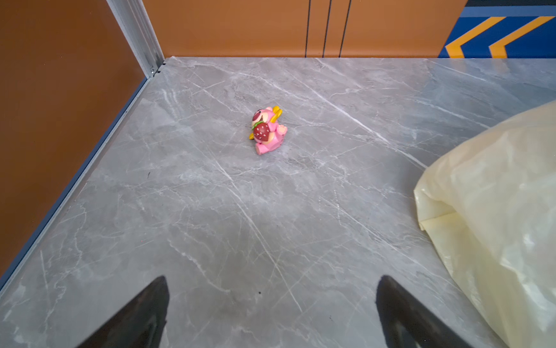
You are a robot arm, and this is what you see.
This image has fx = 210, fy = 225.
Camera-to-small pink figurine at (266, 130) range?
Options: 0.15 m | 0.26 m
0.26 m
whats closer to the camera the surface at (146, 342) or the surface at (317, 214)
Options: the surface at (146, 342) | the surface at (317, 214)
the surface at (146, 342)
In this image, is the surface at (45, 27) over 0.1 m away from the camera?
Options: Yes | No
Yes
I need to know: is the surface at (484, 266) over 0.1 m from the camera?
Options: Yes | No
Yes
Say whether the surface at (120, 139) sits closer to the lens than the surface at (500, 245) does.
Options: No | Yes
No
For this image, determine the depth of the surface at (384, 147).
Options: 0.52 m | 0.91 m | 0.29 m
0.29 m
